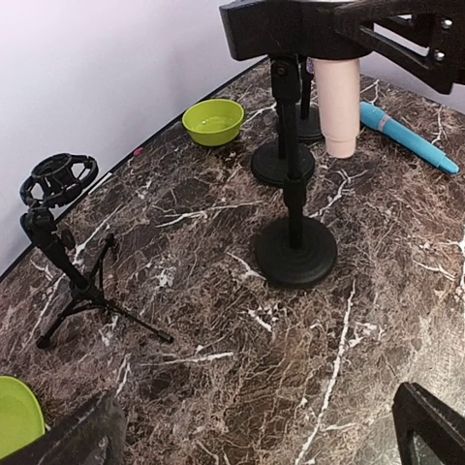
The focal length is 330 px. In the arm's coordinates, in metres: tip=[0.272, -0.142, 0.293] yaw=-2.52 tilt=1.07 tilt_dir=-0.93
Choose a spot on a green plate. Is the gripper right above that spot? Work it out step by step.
Green plate: pixel (5, 417)
Spot straight below the gripper: (268, 439)
Gap right in the picture ≈ -0.354 m
Gap up in the picture ≈ -0.016 m, after correcting for the viewing angle (in raw pixels, the point is above the landing spot)
Picture right, in the arm's axes = (cos(yaw), sin(yaw)) = (cos(-2.52), sin(-2.52)) = (-0.813, -0.582)
Picture up, in the arm's axes = (-sin(yaw), cos(yaw)) = (0.582, -0.813)
Move = gap right · picture right + gap up · picture up = -0.354 · (-0.813, -0.582) + (-0.016) · (0.582, -0.813) = (0.278, 0.219) m
Goal = tip + move = (0.272, -0.142) + (0.278, 0.219) = (0.550, 0.077) m
Length of the move = √(0.278² + 0.219²) = 0.354 m
Lined up (within 0.02 m)? 0.354 ≥ 0.02, so no
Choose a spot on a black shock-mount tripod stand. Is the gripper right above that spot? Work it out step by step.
Black shock-mount tripod stand: pixel (61, 186)
Spot straight below the gripper: (268, 439)
Gap right in the picture ≈ -0.209 m
Gap up in the picture ≈ 0.218 m
Picture right, in the arm's axes = (cos(yaw), sin(yaw)) = (cos(-2.52), sin(-2.52)) = (-0.813, -0.582)
Picture up, in the arm's axes = (-sin(yaw), cos(yaw)) = (0.582, -0.813)
Move = gap right · picture right + gap up · picture up = -0.209 · (-0.813, -0.582) + 0.218 · (0.582, -0.813) = (0.297, -0.056) m
Goal = tip + move = (0.272, -0.142) + (0.297, -0.056) = (0.569, -0.198) m
Length of the move = √(0.297² + (-0.056)²) = 0.302 m
Lined up (within 0.02 m)? 0.302 ≥ 0.02, so no
